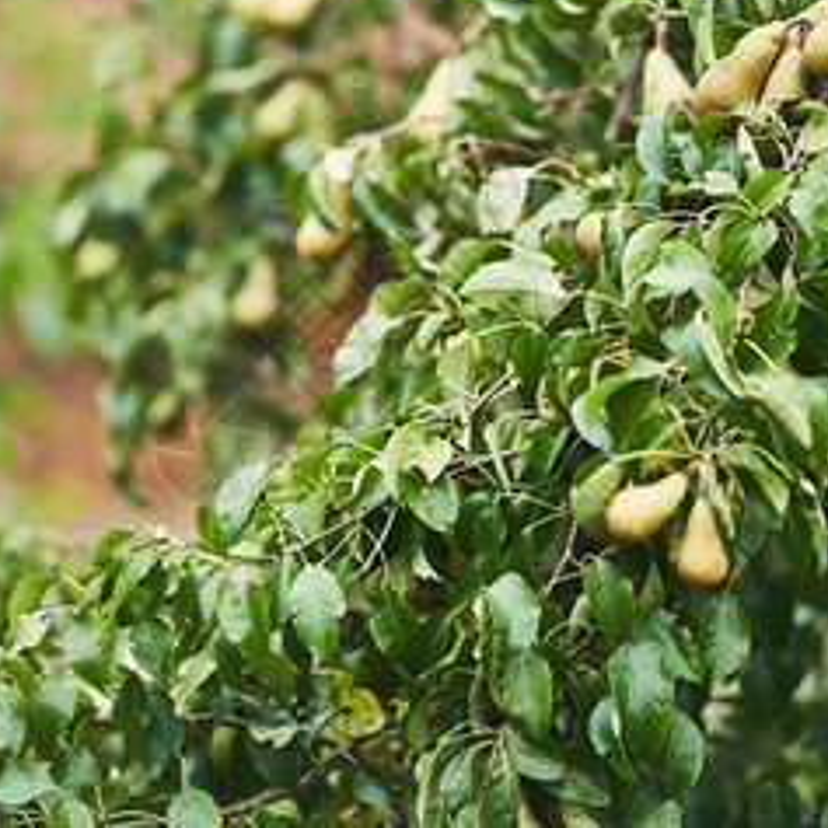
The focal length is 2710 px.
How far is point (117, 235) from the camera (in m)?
3.18
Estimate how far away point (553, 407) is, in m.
1.99
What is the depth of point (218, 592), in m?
1.97
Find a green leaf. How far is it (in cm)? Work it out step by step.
Location: (641, 696)
Edges: (634, 644), (651, 756)
Apparent size = sqrt((651 - 634)^2 + (756 - 644)^2) = 113 px
Real size ≈ 7.9 cm
Distance from the camera = focal length * real size / apparent size = 2710 * 7.9 / 113 = 189.5 cm
